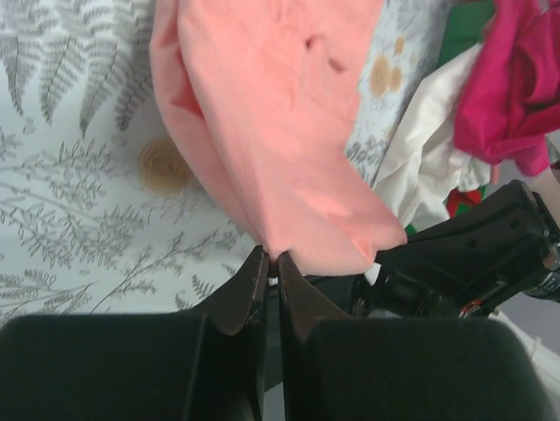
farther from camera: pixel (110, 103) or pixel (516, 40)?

Farther: pixel (516, 40)

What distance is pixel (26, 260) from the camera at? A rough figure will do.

Somewhere near 19 centimetres.

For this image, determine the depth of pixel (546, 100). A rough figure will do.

Approximately 45 centimetres.

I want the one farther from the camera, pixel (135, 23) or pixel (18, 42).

Pixel (135, 23), it's more distant.

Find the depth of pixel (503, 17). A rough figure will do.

About 43 centimetres.

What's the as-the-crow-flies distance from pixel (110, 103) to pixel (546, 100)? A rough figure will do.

The distance is about 51 centimetres.

